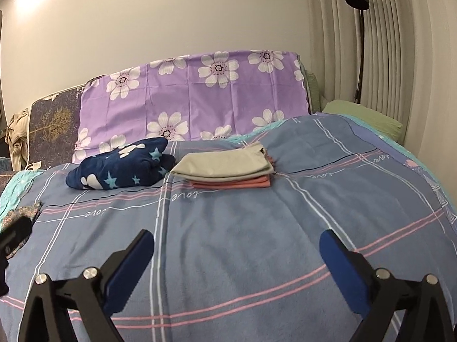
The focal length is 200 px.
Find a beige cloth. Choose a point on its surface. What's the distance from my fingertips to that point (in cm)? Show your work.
Where the fingertips would meet: pixel (237, 229), depth ≈ 12.9 cm
Beige cloth: pixel (242, 163), depth ≈ 47.4 cm
Forward = object depth − fingertip depth = 47.4 − 12.9 = 34.5 cm
Right of the fingertips ≈ 1.4 cm
Down from the fingertips ≈ -5.9 cm
Straight-line distance = √(forward² + right² + down²) = √(34.5² + 1.4² + (-5.9)²) = 35.0 cm
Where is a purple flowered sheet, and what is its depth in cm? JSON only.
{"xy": [219, 95], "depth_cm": 109.7}
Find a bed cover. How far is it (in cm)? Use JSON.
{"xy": [236, 303], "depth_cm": 23.2}
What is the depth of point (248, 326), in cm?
20.2
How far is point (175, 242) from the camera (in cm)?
33.5
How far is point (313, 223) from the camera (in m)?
0.331
